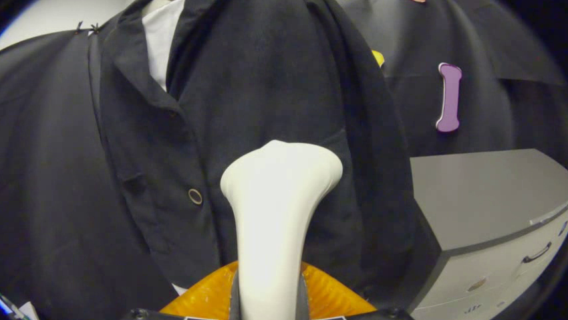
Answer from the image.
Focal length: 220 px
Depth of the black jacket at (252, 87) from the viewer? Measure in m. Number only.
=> 0.205
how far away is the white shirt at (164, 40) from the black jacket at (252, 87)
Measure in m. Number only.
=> 0.167
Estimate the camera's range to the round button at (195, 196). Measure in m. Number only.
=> 0.231
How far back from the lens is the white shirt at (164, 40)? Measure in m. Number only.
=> 0.214
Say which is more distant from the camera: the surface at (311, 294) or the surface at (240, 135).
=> surface at (240, 135)
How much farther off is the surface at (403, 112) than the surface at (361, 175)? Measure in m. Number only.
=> 0.371
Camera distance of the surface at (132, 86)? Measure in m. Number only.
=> 0.208
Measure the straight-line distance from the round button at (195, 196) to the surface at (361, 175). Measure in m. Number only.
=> 0.193
